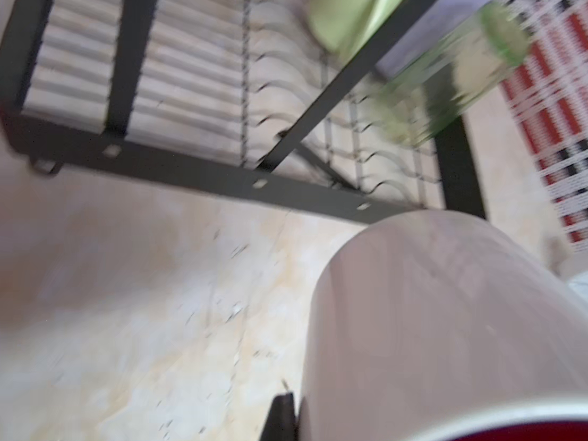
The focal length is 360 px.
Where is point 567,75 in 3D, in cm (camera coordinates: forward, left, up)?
(62.0, -49.3, 24.5)

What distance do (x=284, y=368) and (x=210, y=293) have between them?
8.1cm

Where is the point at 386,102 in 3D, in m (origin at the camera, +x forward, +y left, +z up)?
(0.411, -0.109, 0.129)

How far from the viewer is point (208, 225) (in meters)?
0.29

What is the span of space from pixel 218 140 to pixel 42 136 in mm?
127

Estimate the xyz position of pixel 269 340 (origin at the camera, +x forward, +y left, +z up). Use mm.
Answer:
(287, 19, -89)

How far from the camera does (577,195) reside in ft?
2.08

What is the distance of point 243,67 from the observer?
339 millimetres

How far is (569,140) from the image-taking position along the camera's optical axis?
0.63m

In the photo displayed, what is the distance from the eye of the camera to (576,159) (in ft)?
2.06

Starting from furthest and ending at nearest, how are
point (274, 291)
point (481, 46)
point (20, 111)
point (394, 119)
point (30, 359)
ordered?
point (394, 119), point (481, 46), point (274, 291), point (30, 359), point (20, 111)

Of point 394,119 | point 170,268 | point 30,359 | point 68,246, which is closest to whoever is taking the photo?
point 30,359

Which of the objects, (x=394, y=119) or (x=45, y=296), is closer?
(x=45, y=296)

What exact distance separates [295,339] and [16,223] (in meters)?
0.21

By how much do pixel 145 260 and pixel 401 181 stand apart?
0.28 m

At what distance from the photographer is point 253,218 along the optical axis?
0.31m

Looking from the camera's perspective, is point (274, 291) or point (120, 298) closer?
point (120, 298)

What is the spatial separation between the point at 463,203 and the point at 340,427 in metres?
0.37

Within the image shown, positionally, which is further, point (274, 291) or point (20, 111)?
point (274, 291)

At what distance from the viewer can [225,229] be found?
0.30m

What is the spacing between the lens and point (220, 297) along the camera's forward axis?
0.910 ft

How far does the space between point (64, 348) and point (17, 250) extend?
6.3 centimetres

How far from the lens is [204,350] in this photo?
261mm
